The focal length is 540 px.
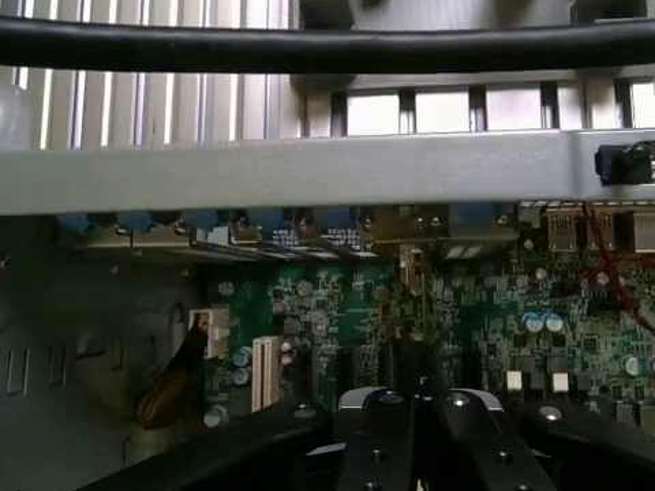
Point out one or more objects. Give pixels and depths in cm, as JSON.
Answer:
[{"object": "motherboard", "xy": [508, 325], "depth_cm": 26.0}]

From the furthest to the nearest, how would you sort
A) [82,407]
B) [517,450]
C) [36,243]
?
[82,407] > [36,243] > [517,450]

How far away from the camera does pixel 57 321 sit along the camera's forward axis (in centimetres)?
18.7

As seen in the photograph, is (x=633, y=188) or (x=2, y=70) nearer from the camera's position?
(x=633, y=188)

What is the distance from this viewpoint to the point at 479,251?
0.704 ft

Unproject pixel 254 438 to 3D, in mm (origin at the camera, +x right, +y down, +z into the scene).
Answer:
(-13, 35, 102)

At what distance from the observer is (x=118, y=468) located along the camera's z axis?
0.737 feet

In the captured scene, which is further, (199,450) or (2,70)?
(2,70)

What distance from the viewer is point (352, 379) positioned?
27.1 centimetres

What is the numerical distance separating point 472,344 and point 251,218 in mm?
149

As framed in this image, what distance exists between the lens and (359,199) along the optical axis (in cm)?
12.4

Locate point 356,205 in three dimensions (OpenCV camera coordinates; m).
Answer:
(0.007, -0.009, 0.125)

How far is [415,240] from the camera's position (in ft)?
0.569

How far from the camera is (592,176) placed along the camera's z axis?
116mm

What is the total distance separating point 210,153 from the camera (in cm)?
13.1

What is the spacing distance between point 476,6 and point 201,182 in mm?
230

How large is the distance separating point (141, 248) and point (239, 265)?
0.103 m

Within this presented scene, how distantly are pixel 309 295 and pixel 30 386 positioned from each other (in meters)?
0.134
